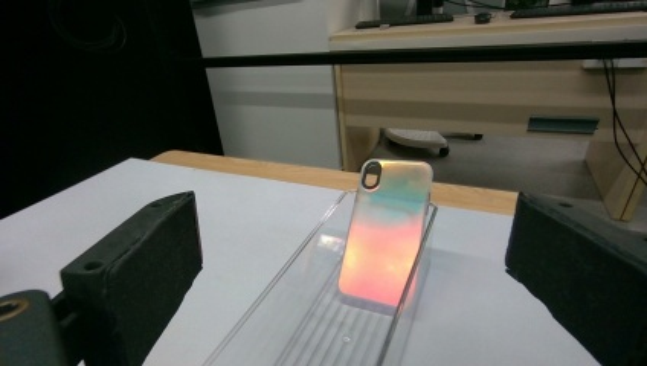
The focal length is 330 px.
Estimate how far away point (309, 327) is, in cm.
29.8
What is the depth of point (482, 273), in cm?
33.2
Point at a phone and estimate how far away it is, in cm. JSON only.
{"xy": [394, 189], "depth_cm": 33.4}
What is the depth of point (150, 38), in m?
1.423
